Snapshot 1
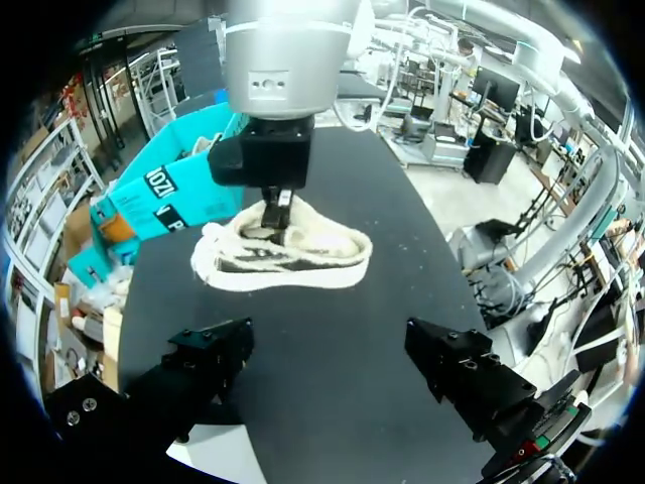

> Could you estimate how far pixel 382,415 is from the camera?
I'd estimate 0.210 metres.
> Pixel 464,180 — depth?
Roughly 1.769 metres from the viewpoint.
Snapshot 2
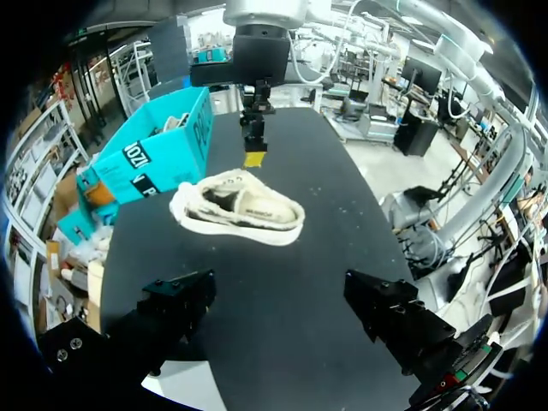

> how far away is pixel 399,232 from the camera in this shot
The depth is 0.919 metres.
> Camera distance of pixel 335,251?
0.314 metres, roughly.
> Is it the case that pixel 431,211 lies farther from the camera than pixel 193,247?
yes
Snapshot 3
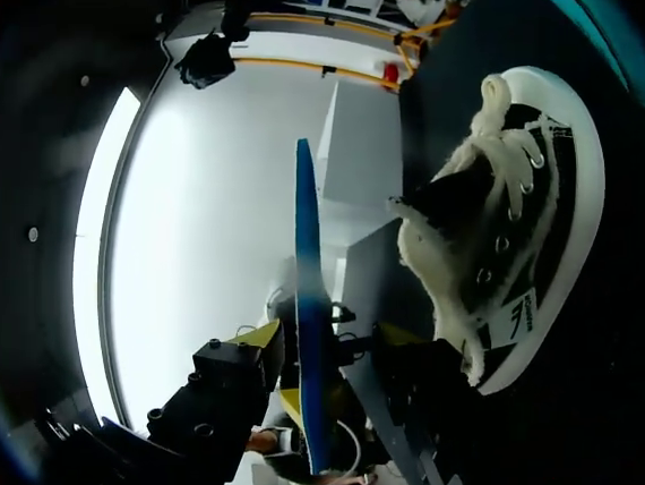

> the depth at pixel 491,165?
Somewhere near 0.096 metres.
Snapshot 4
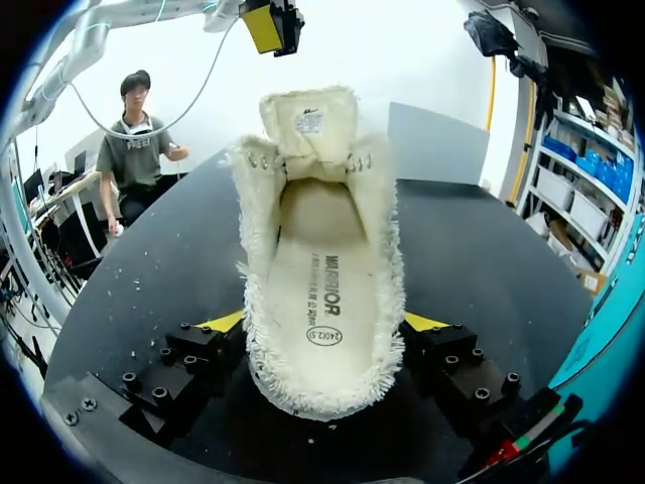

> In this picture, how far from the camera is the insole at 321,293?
Depth: 0.119 metres.
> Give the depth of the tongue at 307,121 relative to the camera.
Roughly 0.161 metres.
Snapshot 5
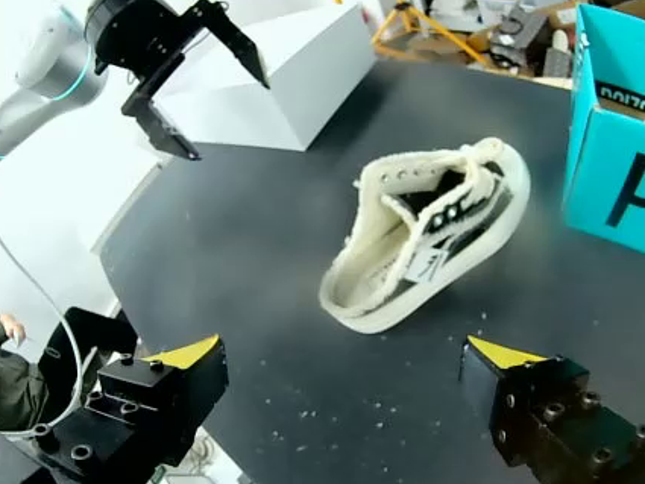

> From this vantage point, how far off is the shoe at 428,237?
Looks like 0.251 metres.
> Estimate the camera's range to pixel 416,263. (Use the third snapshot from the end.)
Estimated at 0.167 metres.
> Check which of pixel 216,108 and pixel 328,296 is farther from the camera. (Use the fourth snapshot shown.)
Pixel 216,108 is further.
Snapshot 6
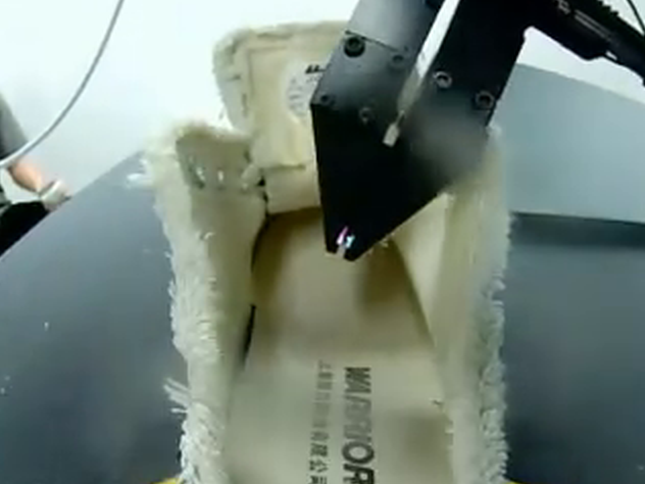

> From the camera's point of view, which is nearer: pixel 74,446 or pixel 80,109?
That would be pixel 74,446.
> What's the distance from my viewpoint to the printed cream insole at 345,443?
Roughly 0.114 metres.
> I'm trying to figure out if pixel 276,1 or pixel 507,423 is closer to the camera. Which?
Pixel 507,423 is closer.
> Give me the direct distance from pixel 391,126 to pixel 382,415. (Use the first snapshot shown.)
The distance is about 2.828 metres.
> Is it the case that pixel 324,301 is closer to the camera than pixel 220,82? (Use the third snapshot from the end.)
yes
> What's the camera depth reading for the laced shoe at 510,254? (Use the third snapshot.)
It's about 0.092 metres away.
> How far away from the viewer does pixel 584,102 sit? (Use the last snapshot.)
About 0.345 metres.
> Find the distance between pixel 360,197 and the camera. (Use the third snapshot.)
About 0.389 metres from the camera.
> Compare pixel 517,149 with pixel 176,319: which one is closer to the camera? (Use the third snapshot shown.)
I'd say pixel 517,149.
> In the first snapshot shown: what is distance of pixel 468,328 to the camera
Somewhere near 0.275 metres.
